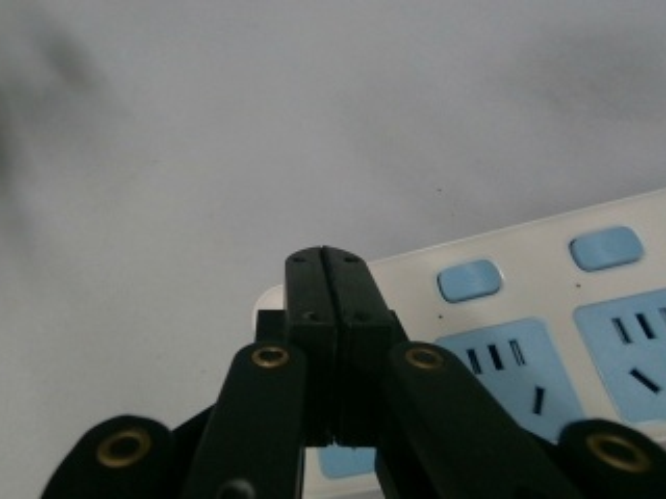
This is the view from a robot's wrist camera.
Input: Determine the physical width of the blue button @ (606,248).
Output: Approximately 1.1 centimeters.
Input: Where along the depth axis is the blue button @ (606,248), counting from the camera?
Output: Roughly 13.9 centimeters from the viewpoint.
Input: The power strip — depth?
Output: It's about 13.7 centimeters away.
